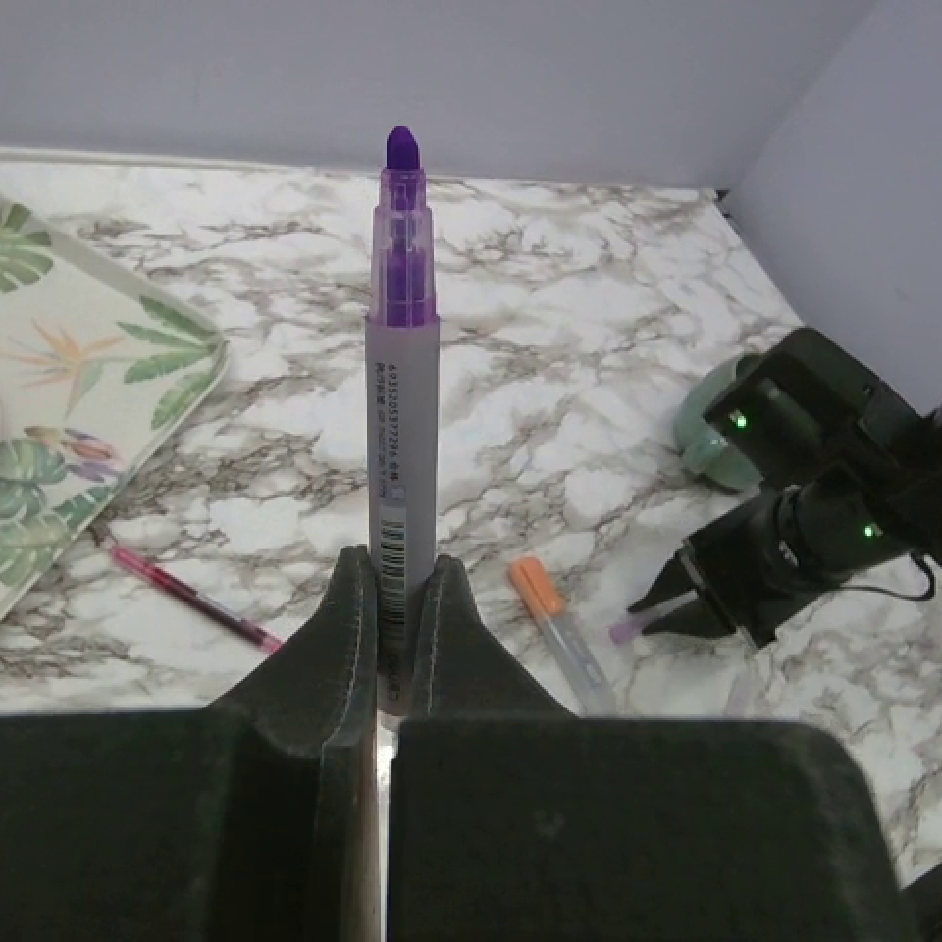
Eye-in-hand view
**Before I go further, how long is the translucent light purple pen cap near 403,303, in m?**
close to 0.026 metres

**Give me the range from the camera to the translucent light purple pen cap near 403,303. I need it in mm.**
It's 107 millimetres away.

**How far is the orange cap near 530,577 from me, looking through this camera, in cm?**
That's 52.3 centimetres.

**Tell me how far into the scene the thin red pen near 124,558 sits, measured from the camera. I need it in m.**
I'd say 0.445 metres.

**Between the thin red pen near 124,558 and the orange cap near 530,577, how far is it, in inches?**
roughly 10.1 inches

